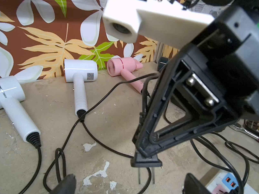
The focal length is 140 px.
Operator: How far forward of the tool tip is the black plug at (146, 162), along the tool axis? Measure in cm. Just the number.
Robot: 2.5
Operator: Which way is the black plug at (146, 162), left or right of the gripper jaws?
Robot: right
